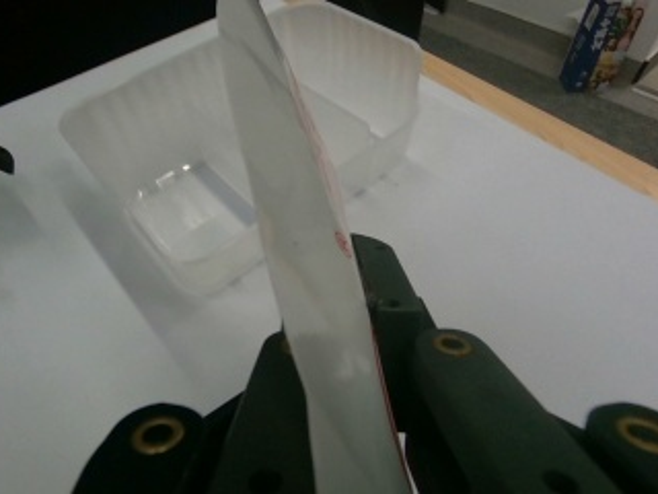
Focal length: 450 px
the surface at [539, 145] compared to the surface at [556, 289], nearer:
the surface at [556, 289]
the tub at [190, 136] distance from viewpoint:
37.0 centimetres
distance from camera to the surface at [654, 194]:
37.6 centimetres
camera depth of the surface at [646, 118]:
143.3 centimetres
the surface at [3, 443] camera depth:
25.4 centimetres
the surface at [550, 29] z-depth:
160.5 centimetres
